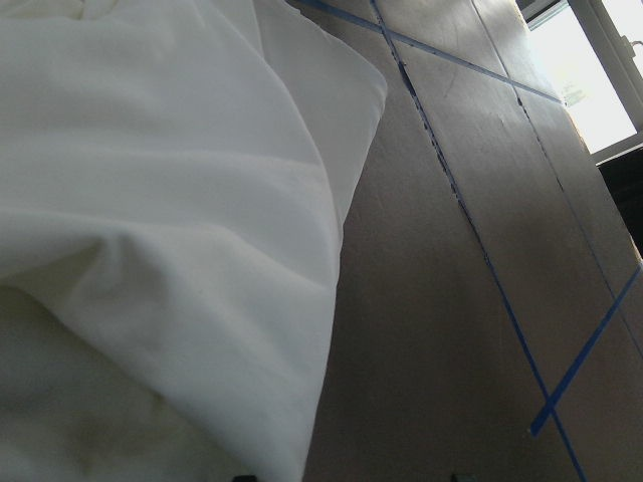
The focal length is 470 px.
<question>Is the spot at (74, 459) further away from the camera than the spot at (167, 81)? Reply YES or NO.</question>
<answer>NO</answer>
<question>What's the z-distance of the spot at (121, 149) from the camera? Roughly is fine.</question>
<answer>About 204 mm from the camera.</answer>
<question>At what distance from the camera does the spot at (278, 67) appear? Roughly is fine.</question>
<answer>The depth is 322 mm.</answer>
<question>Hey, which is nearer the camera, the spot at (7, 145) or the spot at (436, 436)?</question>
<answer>The spot at (7, 145), by the look of it.</answer>
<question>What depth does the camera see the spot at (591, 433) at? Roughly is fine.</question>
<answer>Its depth is about 469 mm.</answer>
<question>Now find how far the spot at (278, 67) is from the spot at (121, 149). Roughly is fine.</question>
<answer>I'd say 154 mm.</answer>
